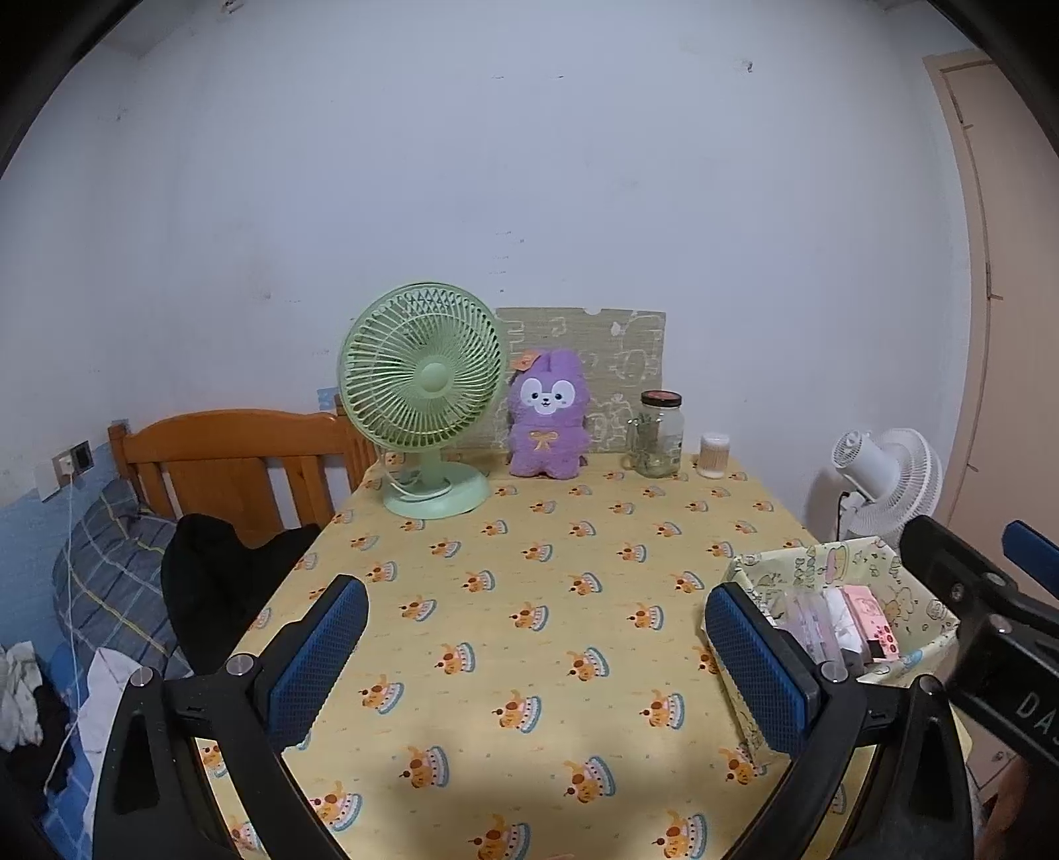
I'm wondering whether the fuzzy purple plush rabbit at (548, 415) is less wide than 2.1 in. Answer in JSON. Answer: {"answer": false}
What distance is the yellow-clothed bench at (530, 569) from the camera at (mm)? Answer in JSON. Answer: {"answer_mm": 458}
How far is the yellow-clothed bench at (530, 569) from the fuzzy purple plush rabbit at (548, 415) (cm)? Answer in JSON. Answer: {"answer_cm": 28.4}
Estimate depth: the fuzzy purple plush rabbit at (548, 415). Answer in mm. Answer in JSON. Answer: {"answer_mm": 659}
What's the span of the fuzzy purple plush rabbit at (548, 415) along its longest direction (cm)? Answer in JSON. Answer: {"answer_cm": 22.0}
